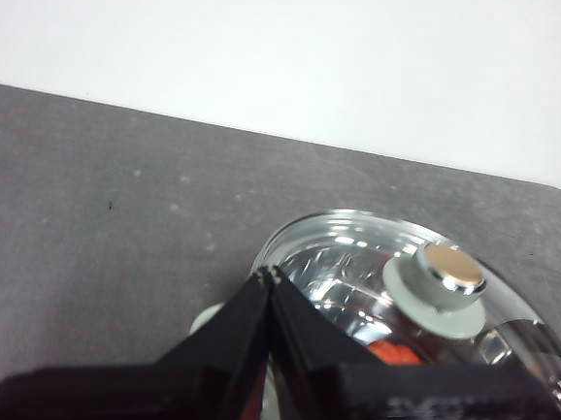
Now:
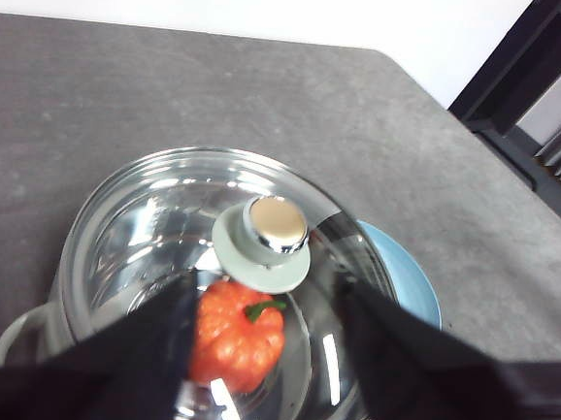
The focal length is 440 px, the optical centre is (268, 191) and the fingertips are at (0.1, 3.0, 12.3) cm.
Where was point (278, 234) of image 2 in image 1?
[452, 273]
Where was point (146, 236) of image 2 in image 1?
[314, 292]
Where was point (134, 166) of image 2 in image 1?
[314, 216]
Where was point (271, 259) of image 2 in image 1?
[443, 298]
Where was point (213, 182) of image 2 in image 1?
[381, 250]
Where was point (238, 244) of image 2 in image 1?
[409, 285]
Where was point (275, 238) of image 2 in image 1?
[449, 276]
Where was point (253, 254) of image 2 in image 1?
[425, 292]
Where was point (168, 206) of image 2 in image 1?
[336, 269]
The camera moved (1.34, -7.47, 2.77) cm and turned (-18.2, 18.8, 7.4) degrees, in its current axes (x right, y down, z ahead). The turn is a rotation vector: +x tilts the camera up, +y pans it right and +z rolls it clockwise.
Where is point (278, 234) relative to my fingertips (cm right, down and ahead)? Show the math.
In image 1: (452, 273)
Lens distortion: small
Without the rotation = (452, 273) rotated by (18.2, -18.8, -7.4) degrees = (297, 117)
Shift in y = 117 - 234 = -117 px
Pixels from centre = 117 - 191 = -74 px
Depth = (focal length * move down - pixels from centre * move ahead) / shift = (440 * (-7.47) - (-74) * 2.77) / (-117) = (-3286.8 - (-204.98)) / (-117) = -3081.82 / (-117) = 26.3 cm
Right of the camera = (x - centre x) * depth / focal length = (278 - 268) * 26.3 / 440 = 0.6 cm
Down from the camera = (y - centre y) * depth / focal length = (234 - 191) * 26.3 / 440 = 2.6 cm
From the fingertips = (right, down, depth) - fingertips = (0.6, 2.6, 26.3) - (0.1, 3.0, 12.3) = (0.5, -0.4, 14.0) cm
Between the fingers? no
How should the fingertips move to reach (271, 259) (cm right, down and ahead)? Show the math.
In image 1: (443, 298)
Lens distortion: small
Without the rotation = (443, 298) rotated by (18.2, -18.8, -7.4) degrees = (290, 140)
Shift in y = 140 - 259 = -119 px
Pixels from centre = 140 - 191 = -51 px
Depth = (focal length * move down - pixels from centre * move ahead) / shift = (440 * (-7.47) - (-51) * 2.77) / (-119) = (-3286.8 - (-141.27)) / (-119) = -3145.53 / (-119) = 26.4 cm
Right of the camera = (x - centre x) * depth / focal length = (271 - 268) * 26.4 / 440 = 0.2 cm
Down from the camera = (y - centre y) * depth / focal length = (259 - 191) * 26.4 / 440 = 4.1 cm
From the fingertips = (right, down, depth) - fingertips = (0.2, 4.1, 26.4) - (0.1, 3.0, 12.3) = (0.1, 1.1, 14.1) cm
Between the fingers? no
